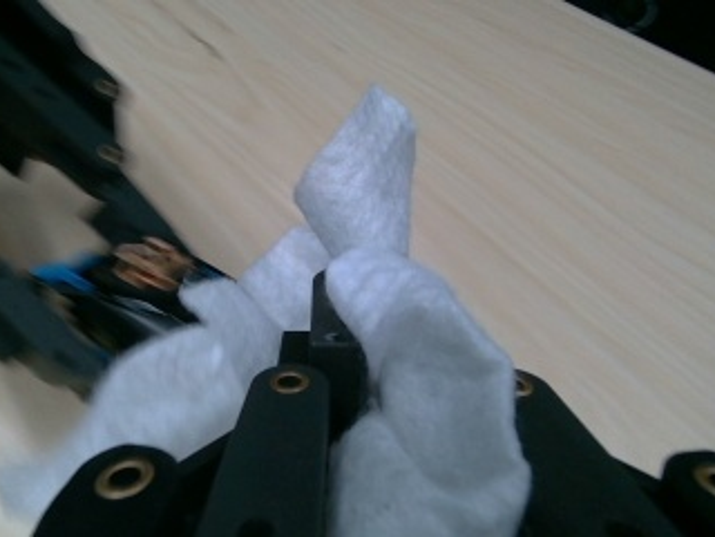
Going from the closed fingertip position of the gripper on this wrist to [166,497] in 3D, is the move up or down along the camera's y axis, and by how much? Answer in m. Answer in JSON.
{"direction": "down", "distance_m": 0.019}

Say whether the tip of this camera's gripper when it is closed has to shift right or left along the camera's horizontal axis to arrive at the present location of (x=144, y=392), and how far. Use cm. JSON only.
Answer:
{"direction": "left", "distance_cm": 3.9}

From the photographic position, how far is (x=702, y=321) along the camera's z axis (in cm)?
23.1

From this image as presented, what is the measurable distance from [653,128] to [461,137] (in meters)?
0.143

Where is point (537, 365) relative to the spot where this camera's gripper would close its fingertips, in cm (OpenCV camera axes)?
(7.1, 3.3, 8.8)

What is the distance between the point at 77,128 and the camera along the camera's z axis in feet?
0.425

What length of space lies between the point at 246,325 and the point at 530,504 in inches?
2.13

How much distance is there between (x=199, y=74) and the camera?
0.296 metres

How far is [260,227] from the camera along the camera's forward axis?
0.223 metres

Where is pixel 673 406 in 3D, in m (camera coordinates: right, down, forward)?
(0.124, 0.054, 0.200)

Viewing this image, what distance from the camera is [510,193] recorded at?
0.268 metres

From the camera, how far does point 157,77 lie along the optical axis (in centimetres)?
28.8

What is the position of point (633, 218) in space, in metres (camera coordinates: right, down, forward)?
(0.148, -0.027, 0.272)

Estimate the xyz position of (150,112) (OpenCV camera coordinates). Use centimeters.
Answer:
(-11.6, -8.7, 26.5)

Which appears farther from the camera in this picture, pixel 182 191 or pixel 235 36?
pixel 235 36

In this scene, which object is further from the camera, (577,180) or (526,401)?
(577,180)

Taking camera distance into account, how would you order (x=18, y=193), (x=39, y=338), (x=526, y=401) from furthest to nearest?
(x=18, y=193), (x=39, y=338), (x=526, y=401)

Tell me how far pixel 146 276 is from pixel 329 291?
63mm

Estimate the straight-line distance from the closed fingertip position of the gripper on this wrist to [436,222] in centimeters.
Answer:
14.0

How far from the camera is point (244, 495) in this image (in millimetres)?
49

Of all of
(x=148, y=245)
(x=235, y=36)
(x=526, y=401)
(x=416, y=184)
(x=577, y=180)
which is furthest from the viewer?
(x=235, y=36)

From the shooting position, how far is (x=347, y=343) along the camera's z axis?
77 millimetres

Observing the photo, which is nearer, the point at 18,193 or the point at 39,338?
the point at 39,338

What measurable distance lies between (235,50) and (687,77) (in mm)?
349

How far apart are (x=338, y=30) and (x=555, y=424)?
360mm

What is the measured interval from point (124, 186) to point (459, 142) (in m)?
0.208

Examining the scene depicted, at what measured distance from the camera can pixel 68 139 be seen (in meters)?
0.128
